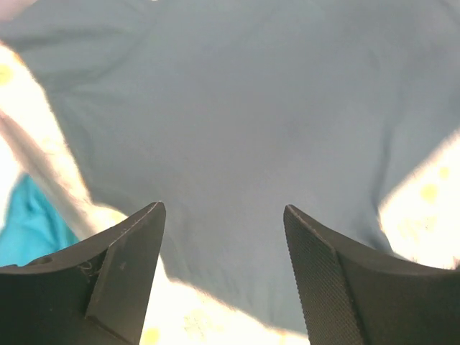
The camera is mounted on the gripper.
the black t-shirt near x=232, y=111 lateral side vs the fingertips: right
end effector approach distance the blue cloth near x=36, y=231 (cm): 8
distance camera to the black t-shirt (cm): 42
